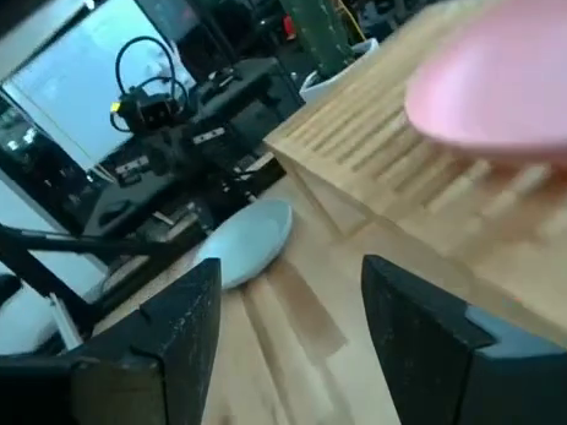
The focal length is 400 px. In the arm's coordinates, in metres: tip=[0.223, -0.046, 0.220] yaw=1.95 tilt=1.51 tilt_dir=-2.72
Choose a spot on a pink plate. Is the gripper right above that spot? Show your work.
Pink plate: pixel (523, 94)
Spot straight below the gripper: (407, 418)
Gap right in the picture ≈ 0.120 m
Gap up in the picture ≈ 0.112 m
Picture right, in the arm's axes = (cos(yaw), sin(yaw)) = (cos(1.95), sin(1.95)) = (-0.370, 0.929)
Picture up, in the arm's axes = (-sin(yaw), cos(yaw)) = (-0.929, -0.370)
Move = gap right × picture right + gap up × picture up = 0.120 × (-0.370, 0.929) + 0.112 × (-0.929, -0.370) = (-0.148, 0.070) m
Target = tip + move = (0.223, -0.046) + (-0.148, 0.070) = (0.075, 0.024) m
Length of the move = √((-0.148)² + 0.070²) = 0.164 m
Lined up (within 0.02 m)? 0.164 ≥ 0.02, so no
